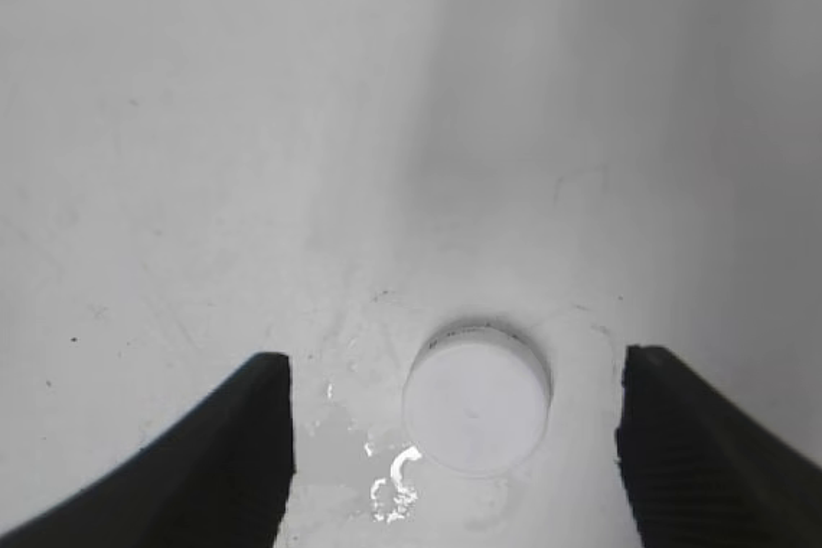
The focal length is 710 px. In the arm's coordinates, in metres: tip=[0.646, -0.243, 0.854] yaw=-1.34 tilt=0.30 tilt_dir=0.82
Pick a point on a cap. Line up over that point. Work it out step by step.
Cap: at (476, 404)
Where the gripper would land: (496, 301)
Error right in the image ≈ -0.004 m
Error up in the image ≈ -0.023 m
Image right, in the arm's axes = (cos(yaw), sin(yaw)) = (cos(-1.34), sin(-1.34)) = (0.229, -0.973)
Image up, in the arm's axes = (-sin(yaw), cos(yaw)) = (0.973, 0.229)
Move = error right × image right + error up × image up = -0.004 × (0.229, -0.973) + (-0.023) × (0.973, 0.229) = (-0.023, -0.001) m
New position = tip + move = (0.646, -0.243) + (-0.023, -0.001) = (0.623, -0.244) m
Length of the move = √((-0.023)² + (-0.001)²) = 0.023 m
Lined up already (within 0.02 m)? 0.023 ≥ 0.02, so no
